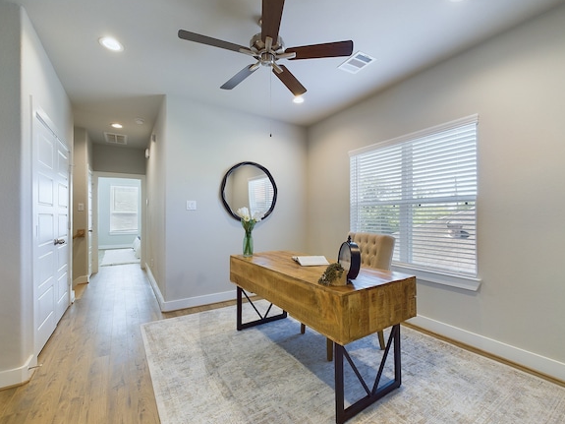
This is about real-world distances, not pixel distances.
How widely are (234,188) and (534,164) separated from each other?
307 centimetres

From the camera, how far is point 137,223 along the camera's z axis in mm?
8826

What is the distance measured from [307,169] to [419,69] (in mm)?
2126

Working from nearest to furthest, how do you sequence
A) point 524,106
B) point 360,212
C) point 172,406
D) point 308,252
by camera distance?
point 172,406, point 524,106, point 360,212, point 308,252

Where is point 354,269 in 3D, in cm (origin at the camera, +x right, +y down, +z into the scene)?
(40, 32, 147)

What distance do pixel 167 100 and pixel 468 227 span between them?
11.6ft

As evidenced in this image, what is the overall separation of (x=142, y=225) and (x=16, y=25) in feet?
14.5

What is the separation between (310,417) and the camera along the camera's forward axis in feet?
4.87

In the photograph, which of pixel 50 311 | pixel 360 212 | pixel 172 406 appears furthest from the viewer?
pixel 360 212

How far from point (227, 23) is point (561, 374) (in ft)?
11.5

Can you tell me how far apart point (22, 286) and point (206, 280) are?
184 centimetres

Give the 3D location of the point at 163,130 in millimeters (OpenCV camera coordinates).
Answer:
(-1524, -1046, 3244)

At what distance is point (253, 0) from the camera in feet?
5.71

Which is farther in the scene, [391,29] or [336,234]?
[336,234]

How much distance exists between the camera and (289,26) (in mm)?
1972

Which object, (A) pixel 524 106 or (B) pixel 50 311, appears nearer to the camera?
(A) pixel 524 106

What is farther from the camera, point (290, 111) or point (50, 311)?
point (290, 111)

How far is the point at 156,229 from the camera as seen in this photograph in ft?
12.6

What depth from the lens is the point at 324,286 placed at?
1436 mm

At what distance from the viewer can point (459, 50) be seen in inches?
91.1

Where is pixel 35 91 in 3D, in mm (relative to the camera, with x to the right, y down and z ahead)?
(-1995, -970, 2029)

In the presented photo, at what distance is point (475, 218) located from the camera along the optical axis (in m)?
2.29

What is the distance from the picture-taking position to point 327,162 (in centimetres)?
396
